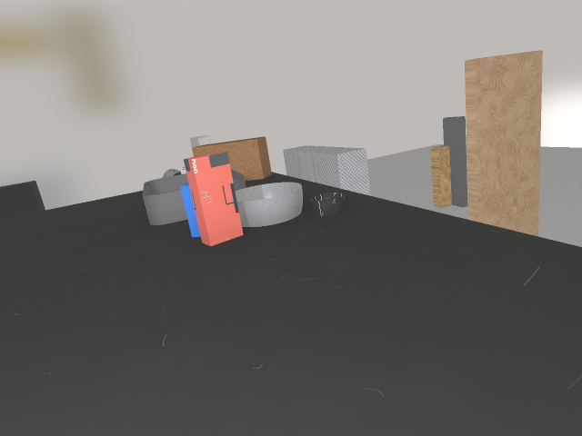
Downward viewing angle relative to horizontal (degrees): 15
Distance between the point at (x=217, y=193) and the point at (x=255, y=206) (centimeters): 7
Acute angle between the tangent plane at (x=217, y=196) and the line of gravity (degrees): 0
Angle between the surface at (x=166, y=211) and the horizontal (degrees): 90
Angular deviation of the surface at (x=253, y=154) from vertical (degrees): 0
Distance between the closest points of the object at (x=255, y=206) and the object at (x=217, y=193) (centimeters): 2
